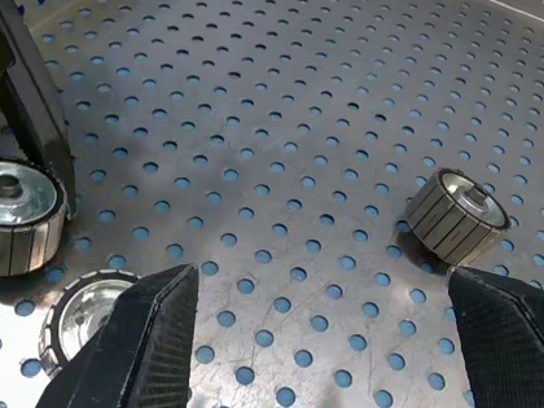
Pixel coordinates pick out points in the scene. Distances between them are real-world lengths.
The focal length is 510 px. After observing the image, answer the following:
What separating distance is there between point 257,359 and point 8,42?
0.130m

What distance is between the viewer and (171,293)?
0.279ft

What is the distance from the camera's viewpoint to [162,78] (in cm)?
24.5

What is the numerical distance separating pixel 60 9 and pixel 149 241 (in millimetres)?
149

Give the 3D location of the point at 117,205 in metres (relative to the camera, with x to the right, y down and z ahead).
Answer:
(-0.058, 0.001, 0.192)

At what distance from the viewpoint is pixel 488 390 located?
0.277ft

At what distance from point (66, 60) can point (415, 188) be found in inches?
6.73

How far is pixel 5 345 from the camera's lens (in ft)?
0.492

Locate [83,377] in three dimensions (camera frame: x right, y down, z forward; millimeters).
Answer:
(-25, 23, 65)

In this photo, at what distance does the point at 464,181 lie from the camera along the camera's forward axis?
0.679 ft

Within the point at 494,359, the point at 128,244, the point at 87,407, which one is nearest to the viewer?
the point at 87,407

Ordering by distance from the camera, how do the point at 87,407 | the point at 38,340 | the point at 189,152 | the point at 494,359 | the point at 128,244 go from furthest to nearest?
the point at 189,152
the point at 128,244
the point at 38,340
the point at 494,359
the point at 87,407

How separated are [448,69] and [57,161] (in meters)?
0.223

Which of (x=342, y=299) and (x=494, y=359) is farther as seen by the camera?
(x=342, y=299)

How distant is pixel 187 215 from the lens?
19.7 centimetres

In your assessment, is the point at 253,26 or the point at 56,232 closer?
the point at 56,232

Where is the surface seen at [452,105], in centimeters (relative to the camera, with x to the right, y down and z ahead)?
(9.7, -5.2, 27.7)

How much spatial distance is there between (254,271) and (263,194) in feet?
0.125

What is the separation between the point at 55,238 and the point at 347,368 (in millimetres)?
106

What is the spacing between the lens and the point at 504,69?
1.015 feet

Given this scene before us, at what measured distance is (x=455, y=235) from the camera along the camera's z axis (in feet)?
0.650

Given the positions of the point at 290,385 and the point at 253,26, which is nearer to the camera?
the point at 290,385

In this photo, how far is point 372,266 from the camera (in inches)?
7.87
